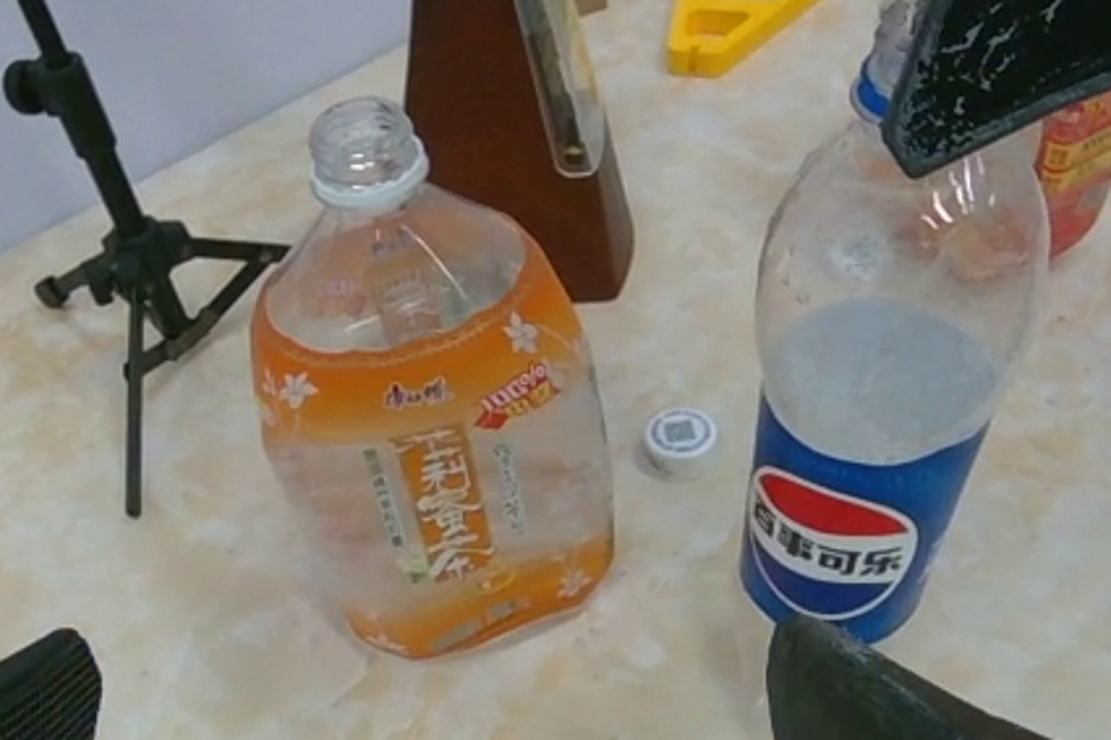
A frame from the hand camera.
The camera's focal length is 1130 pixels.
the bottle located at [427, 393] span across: 0.095 metres
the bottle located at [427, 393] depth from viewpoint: 0.315 metres
